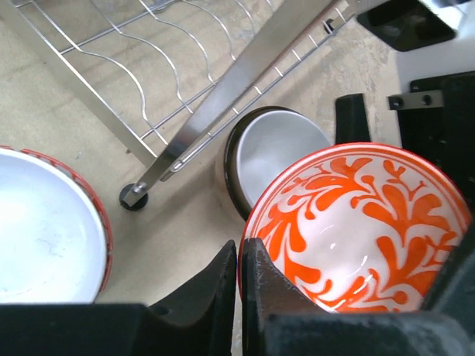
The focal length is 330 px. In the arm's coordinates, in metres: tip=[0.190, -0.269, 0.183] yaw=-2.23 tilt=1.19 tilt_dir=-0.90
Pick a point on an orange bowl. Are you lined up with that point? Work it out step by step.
Orange bowl: at (359, 218)
Going straight down, the gripper lands at: (151, 266)
Offset right in the picture ≈ 0.055 m
Offset up in the picture ≈ 0.015 m
Picture right, in the arm's axes = (cos(yaw), sin(yaw)) = (cos(-2.23), sin(-2.23)) = (-0.612, -0.790)
Picture up, in the arm's axes = (-sin(yaw), cos(yaw)) = (0.790, -0.612)
Move = offset right * picture right + offset up * picture up = 0.055 * (-0.612, -0.790) + 0.015 * (0.790, -0.612) = (-0.022, -0.053) m
New position = tip + move = (0.190, -0.269) + (-0.022, -0.053) = (0.168, -0.322) m
Distance to move = sqrt((-0.022)^2 + (-0.053)^2) = 0.057 m
Lined up (within 0.02 m)? 0.057 >= 0.02, so no
